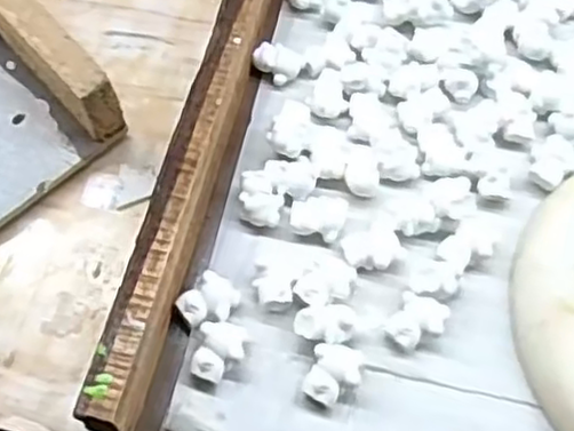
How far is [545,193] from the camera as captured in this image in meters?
0.37

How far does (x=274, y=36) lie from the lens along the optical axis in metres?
0.42

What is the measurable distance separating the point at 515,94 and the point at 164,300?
196 mm

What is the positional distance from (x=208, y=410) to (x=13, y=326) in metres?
0.10

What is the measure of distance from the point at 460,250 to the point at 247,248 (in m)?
0.09

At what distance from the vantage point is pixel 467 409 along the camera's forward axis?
331 mm

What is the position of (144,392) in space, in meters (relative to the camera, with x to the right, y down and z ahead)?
(-0.058, 0.070, 0.324)

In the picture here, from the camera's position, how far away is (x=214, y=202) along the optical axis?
0.37 m

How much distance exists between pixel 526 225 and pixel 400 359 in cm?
8.6

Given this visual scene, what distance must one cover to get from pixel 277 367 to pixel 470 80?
0.554 ft

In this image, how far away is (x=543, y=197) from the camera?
36.8 cm

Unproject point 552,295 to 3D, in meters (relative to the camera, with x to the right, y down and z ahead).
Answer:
(0.109, 0.032, 0.335)

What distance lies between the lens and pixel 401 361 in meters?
0.34

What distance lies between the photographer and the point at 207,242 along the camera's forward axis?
362 millimetres

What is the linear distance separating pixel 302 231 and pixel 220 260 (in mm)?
39

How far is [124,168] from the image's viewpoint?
0.38 meters

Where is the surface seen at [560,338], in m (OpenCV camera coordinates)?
(0.109, 0.048, 0.328)

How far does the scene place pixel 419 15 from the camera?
393 mm
